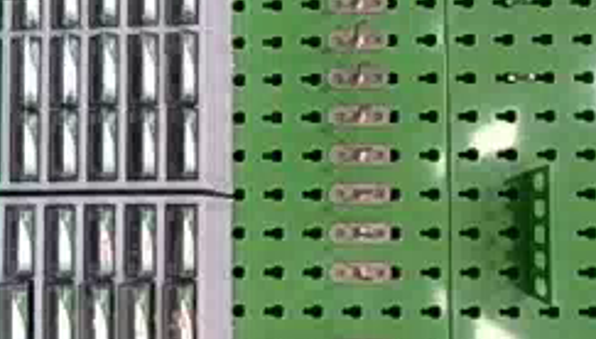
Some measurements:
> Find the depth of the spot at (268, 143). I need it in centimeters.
Approximately 69.0 cm.
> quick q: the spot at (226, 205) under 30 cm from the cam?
No.
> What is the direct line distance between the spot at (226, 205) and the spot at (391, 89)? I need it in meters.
It comes to 0.256 m.
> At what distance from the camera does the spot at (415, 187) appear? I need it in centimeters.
Maybe 67.3 cm.
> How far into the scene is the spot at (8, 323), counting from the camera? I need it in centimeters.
Depth: 51.9 cm.
